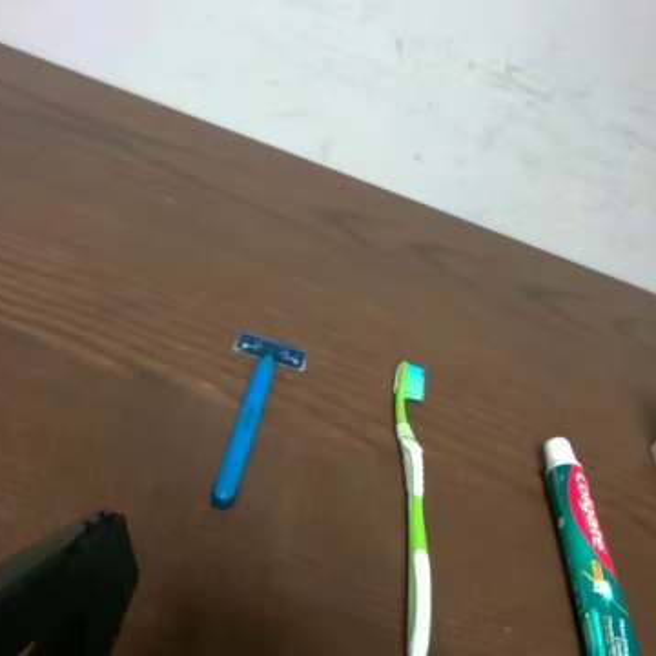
Prompt: The green toothpaste tube sits toward which compass direction, west or east, if this photo was taken with the camera level and looking south?
Response: West

Prompt: After a vertical cut through the gripper's center, which piece, right or left, should I keep to get rid of the green toothpaste tube?
Response: Left

